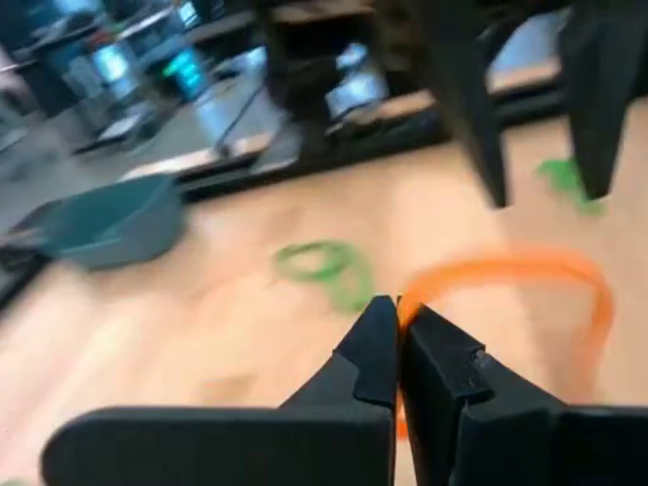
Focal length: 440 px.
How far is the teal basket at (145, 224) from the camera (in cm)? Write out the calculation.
Real size ≈ 16.2 cm
Opposite edges: (42, 243), (182, 210)
Size in the image = √((182 - 42)² + (243 - 210)²) = 144 px
Depth = focal length × real size / size in the image = 440 × 16.2 / 144 = 49.5 cm
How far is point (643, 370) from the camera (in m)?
0.232
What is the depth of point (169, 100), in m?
4.453
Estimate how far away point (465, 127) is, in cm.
14.3
